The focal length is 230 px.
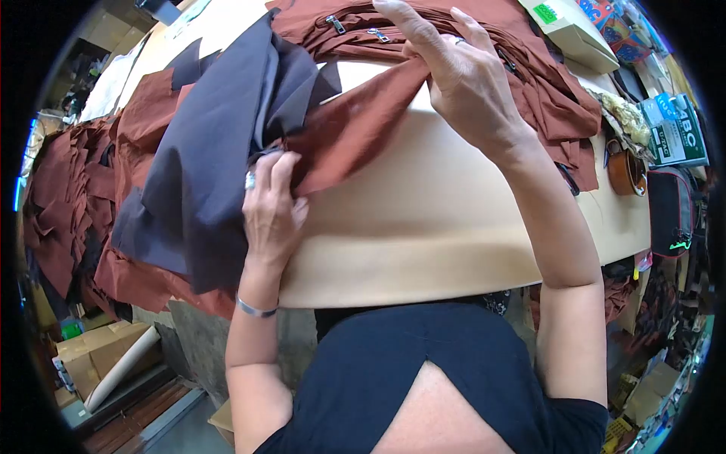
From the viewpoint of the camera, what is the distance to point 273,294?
243 millimetres

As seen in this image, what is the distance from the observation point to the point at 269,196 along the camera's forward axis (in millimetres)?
197

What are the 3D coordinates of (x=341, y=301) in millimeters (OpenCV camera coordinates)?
(-40, 82, 293)

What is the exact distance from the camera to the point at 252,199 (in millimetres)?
200

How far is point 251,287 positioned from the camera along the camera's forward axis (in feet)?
0.75

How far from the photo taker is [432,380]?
0.18 meters

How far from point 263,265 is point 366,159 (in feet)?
0.49

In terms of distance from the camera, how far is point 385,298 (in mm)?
287

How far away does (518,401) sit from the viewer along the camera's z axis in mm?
133

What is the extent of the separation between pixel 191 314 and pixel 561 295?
1999mm

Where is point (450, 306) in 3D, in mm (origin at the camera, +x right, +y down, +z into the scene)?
(102, 89, 280)

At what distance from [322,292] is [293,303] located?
0.05 m

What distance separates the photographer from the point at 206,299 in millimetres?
295

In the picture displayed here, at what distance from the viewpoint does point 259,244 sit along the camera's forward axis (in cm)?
21.8

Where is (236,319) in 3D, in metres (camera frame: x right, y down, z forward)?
(-0.170, 0.103, 0.242)
